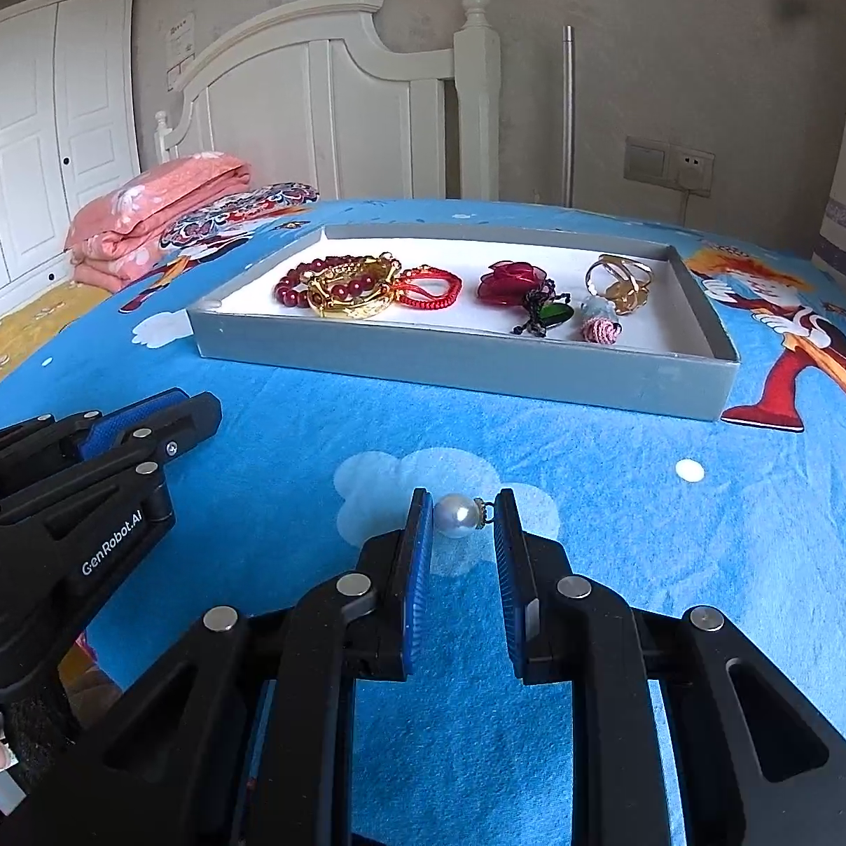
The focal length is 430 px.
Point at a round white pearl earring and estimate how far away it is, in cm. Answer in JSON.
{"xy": [459, 515], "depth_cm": 12.5}
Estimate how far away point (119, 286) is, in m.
0.88
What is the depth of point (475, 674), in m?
0.10
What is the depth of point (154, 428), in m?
0.12
